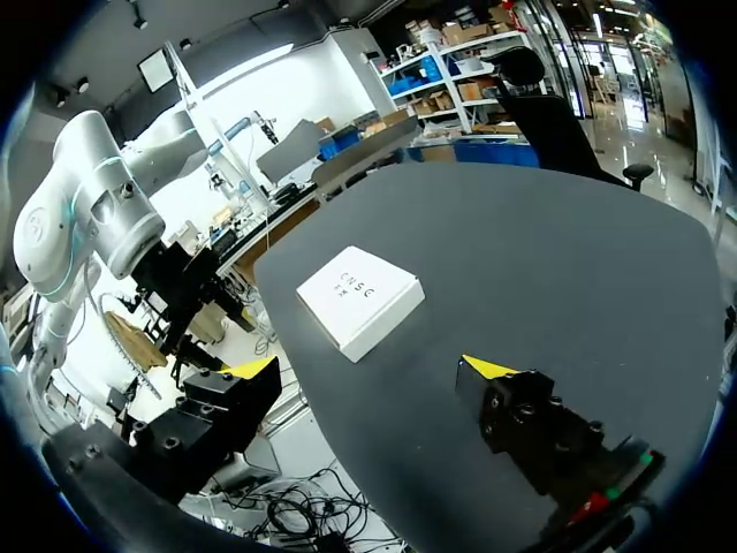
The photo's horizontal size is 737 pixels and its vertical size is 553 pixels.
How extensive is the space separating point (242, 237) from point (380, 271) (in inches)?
52.15

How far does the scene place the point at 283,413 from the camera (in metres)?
1.135

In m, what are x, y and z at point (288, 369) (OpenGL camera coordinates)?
(-0.521, -0.581, -1.389)

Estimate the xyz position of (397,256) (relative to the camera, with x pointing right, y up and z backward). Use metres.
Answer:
(0.050, 0.039, -0.450)

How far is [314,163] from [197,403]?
2962 mm

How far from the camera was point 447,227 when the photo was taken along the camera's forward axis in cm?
44.6

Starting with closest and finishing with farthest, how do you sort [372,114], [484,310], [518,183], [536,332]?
[536,332] → [484,310] → [518,183] → [372,114]

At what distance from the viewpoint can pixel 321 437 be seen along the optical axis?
0.896 meters

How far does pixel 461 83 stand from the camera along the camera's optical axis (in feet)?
6.718

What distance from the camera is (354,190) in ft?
2.905

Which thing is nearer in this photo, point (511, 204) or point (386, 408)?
point (386, 408)

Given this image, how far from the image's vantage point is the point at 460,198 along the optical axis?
1.658 feet

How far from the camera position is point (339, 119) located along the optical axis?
10.304ft

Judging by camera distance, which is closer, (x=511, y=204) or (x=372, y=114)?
(x=511, y=204)

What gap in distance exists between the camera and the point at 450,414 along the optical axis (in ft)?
0.684

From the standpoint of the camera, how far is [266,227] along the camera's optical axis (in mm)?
1414

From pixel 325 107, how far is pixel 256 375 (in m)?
3.936

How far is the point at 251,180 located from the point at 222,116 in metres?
2.316

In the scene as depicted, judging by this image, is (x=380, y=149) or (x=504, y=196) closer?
(x=504, y=196)

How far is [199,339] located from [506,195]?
278.6 centimetres

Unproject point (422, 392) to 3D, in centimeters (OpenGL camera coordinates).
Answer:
(5.6, -12.7, -24.1)

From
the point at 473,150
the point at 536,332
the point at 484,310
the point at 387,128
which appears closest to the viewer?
the point at 536,332

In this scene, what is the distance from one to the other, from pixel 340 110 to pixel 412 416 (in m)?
3.985
